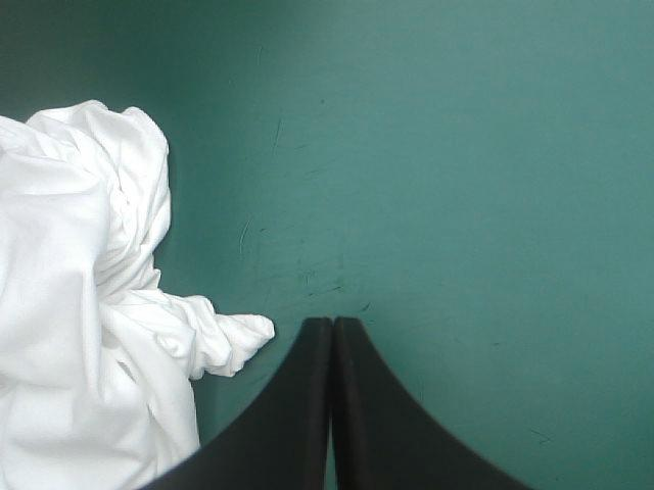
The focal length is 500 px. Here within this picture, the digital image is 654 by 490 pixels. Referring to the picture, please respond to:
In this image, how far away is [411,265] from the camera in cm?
35.1

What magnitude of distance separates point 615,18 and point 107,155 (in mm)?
390

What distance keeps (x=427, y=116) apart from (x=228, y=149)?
15.0 cm

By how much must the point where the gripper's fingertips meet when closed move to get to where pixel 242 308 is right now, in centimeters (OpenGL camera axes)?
(-5.9, -2.9, -23.1)

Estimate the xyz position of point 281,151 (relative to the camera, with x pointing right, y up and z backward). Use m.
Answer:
(-0.033, 0.052, -0.375)

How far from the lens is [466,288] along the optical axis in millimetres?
344

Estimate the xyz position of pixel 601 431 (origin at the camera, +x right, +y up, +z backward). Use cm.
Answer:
(17.2, -13.2, -31.9)

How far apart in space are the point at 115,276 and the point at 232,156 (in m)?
0.12

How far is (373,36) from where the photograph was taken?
389mm

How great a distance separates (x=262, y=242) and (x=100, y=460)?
0.17 m

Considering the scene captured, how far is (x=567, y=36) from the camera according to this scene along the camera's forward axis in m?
0.38

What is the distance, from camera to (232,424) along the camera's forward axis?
0.248 ft

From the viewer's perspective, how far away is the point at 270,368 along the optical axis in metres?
0.34

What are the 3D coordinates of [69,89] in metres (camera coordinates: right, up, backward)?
(-0.200, 0.103, -0.399)

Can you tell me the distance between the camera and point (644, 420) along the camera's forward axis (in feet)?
1.04

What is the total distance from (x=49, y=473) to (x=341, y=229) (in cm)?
25.2

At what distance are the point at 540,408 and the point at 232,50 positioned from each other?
336mm

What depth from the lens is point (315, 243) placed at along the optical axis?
1.178 feet

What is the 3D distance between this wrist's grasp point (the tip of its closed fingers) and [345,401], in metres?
0.04

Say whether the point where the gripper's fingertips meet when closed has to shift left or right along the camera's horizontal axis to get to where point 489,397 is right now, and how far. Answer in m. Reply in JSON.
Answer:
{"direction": "right", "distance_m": 0.105}

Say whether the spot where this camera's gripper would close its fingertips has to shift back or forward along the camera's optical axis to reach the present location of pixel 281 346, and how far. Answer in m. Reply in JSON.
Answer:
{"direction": "forward", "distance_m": 0.224}

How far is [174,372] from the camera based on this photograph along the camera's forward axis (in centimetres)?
33.8
